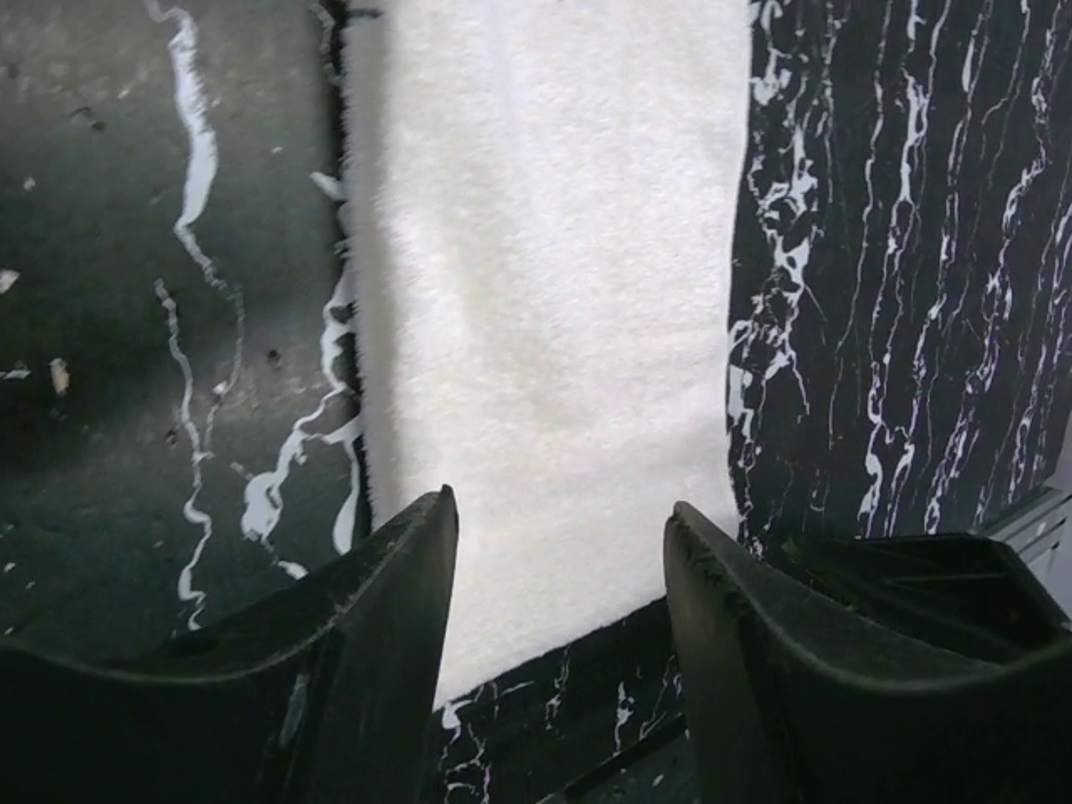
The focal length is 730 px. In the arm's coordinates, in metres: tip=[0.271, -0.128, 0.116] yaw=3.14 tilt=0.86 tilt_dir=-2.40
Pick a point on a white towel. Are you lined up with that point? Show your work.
White towel: at (545, 113)
Going straight down, the gripper lands at: (352, 390)
Offset right in the picture: about 0.063 m
Offset up in the picture: about 0.079 m
Picture right, in the arm's axes = (cos(yaw), sin(yaw)) = (cos(3.14), sin(3.14)) = (-1.000, 0.002)
Picture up, in the arm's axes = (-sin(yaw), cos(yaw)) = (-0.002, -1.000)
Move = offset right * picture right + offset up * picture up = 0.063 * (-1.000, 0.002) + 0.079 * (-0.002, -1.000) = (-0.063, -0.079) m
Target = tip + move = (0.271, -0.128) + (-0.063, -0.079) = (0.208, -0.207) m
Length of the move = sqrt((-0.063)^2 + (-0.079)^2) = 0.101 m
Lined up (within 0.02 m)? 0.101 >= 0.02, so no
